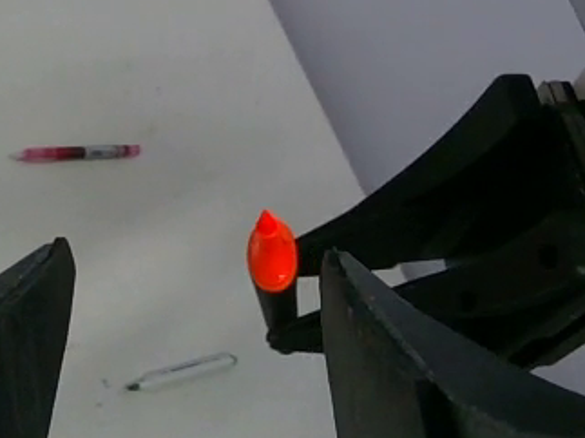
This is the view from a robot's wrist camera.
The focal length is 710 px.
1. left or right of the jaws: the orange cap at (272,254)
right
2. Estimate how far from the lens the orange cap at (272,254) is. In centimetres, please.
23.2
